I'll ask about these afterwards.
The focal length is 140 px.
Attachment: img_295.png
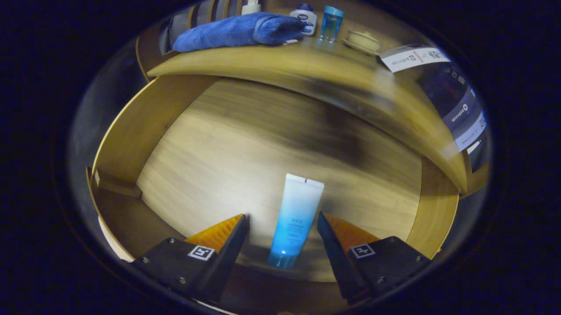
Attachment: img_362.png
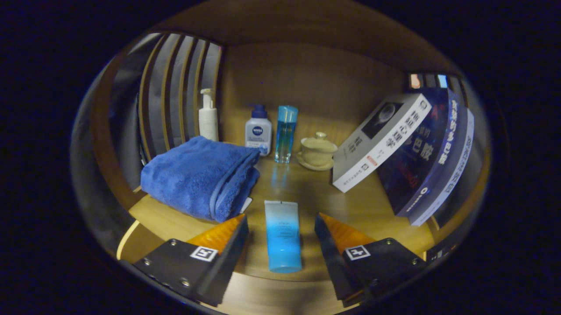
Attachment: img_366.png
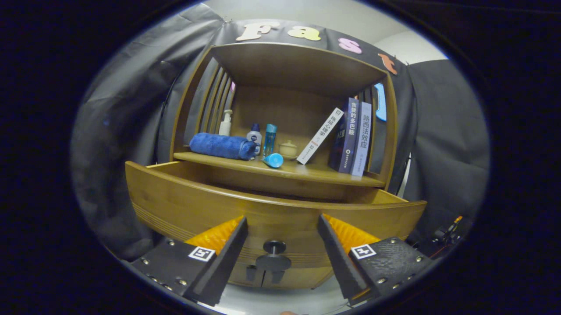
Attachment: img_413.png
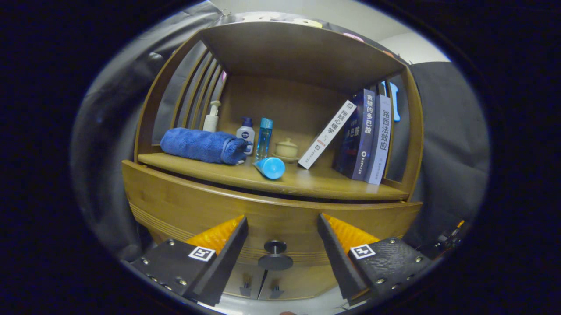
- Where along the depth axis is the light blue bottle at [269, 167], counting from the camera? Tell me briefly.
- 19.1 centimetres or so.
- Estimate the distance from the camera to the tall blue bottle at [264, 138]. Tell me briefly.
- Close to 42.2 centimetres.
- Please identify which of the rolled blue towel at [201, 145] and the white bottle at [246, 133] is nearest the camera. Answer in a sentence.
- I'd say the rolled blue towel.
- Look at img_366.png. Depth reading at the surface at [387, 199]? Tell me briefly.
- Looks like 25.3 centimetres.
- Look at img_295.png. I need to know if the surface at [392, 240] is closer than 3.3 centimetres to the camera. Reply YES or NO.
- NO
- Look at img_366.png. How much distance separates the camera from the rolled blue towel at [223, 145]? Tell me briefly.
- Roughly 32.1 centimetres.
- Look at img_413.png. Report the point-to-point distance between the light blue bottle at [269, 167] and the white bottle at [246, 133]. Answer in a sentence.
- I get 27.5 centimetres.
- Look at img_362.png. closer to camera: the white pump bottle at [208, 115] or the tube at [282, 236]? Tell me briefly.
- the tube
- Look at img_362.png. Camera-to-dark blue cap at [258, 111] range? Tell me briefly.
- 27.5 centimetres or so.
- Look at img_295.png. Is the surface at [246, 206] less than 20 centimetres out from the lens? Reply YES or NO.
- YES
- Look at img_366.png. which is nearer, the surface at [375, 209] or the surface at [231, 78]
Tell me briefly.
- the surface at [375, 209]
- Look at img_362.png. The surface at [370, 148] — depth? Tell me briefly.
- Approximately 19.6 centimetres.
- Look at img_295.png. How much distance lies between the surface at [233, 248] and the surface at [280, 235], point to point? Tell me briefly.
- Around 4.9 centimetres.
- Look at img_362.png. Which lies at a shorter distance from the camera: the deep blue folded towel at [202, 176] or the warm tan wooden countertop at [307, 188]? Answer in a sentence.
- That's the deep blue folded towel.
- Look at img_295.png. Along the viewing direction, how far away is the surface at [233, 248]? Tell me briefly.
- About 9.1 centimetres from the camera.
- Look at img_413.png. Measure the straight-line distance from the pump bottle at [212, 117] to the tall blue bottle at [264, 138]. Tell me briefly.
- Somewhere around 18.6 centimetres.
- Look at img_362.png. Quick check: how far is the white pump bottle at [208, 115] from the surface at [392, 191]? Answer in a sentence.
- That's roughly 42.5 centimetres.
